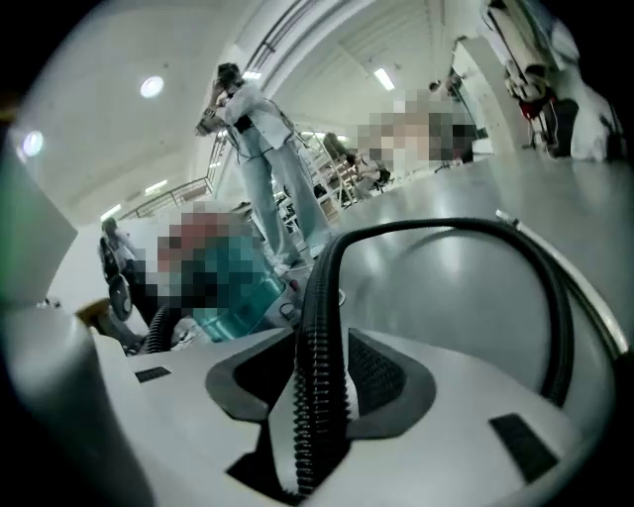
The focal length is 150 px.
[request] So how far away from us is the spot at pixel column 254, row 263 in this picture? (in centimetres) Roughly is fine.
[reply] 40 cm
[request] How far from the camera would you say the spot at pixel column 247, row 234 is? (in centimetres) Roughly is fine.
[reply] 42 cm
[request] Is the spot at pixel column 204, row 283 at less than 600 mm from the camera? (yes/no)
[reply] Yes
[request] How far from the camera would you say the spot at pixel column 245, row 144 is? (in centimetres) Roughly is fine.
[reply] 71 cm
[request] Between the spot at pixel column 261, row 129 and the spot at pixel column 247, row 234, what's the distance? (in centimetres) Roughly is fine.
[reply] 72 cm
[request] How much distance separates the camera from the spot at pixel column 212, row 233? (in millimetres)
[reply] 330 mm
